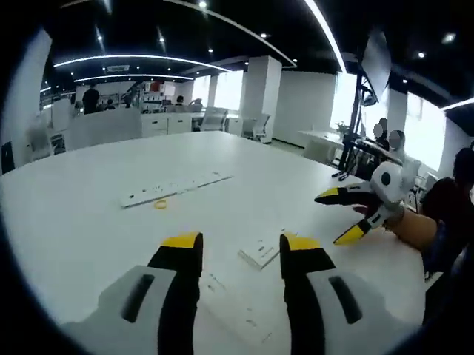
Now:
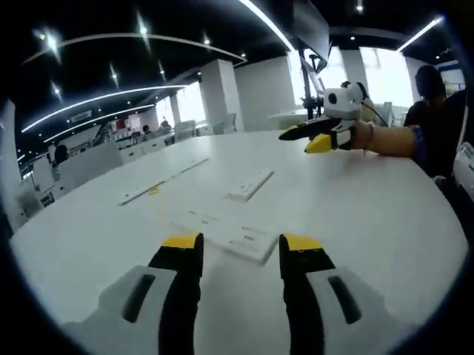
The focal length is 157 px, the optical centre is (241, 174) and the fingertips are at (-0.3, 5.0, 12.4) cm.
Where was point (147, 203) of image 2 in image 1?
[152, 215]
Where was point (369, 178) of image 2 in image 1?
[378, 262]
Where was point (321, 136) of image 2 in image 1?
[356, 229]
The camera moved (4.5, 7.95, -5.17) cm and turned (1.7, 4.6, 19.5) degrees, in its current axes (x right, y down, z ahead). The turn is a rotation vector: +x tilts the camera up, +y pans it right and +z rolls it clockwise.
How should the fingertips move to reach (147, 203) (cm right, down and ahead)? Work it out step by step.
Same point in image 1: (152, 215)
Lens distortion: too large to triangulate
Estimated depth ≈ 27.0 cm
Right of the camera ≈ -18.9 cm
Down from the camera ≈ 5.7 cm
From the fingertips = (right, down, depth) - fingertips = (-18.9, 5.7, 27.0) - (-0.3, 5.0, 12.4) = (-18.6, 0.7, 14.6) cm
Is that point where the fingertips would close? no
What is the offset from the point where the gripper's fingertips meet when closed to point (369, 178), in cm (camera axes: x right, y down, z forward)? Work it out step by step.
Same point in image 1: (378, 262)
Lens distortion: too large to triangulate
Estimated depth ≈ 20.2 cm
Right of the camera ≈ 22.0 cm
Down from the camera ≈ 0.7 cm
From the fingertips = (right, down, depth) - fingertips = (22.0, 0.7, 20.2) - (-0.3, 5.0, 12.4) = (22.3, -4.3, 7.8) cm
Is that point where the fingertips would close? no
